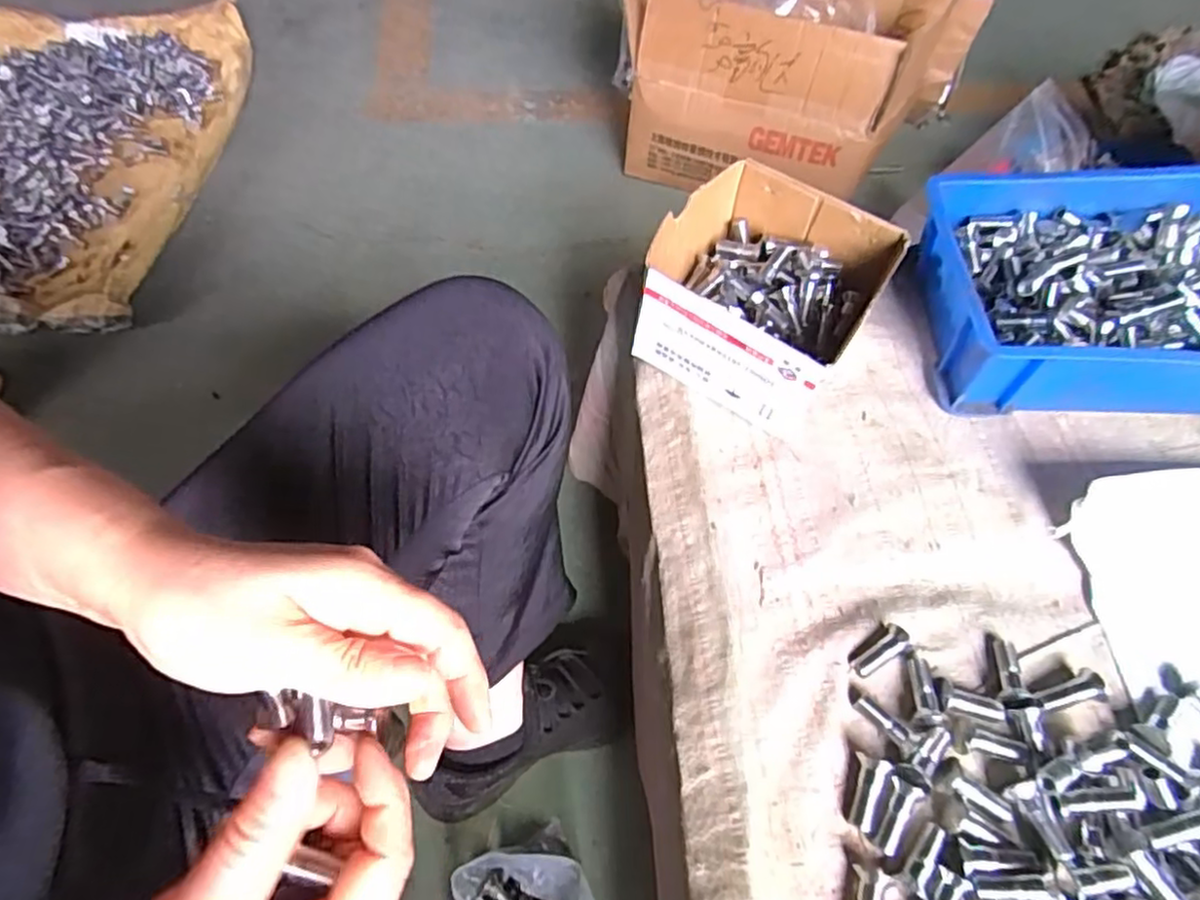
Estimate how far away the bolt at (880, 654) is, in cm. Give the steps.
Edge pixels: (849, 666), (906, 631)
Real size ≈ 3.8 cm
Apparent size = √((906 − 849)² + (666 − 631)²) = 67 px
Focal length ≈ 670 px
Depth = focal length × real size / apparent size = 670 × 3.8 / 67 = 38.0 cm
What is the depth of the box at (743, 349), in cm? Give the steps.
Edge pixels: (813, 188), (694, 392)
Real size ≈ 16.6 cm
Apparent size = √((813 − 694)² + (392 − 188)²) = 236 px
Depth = focal length × real size / apparent size = 670 × 16.6 / 236 = 47.1 cm
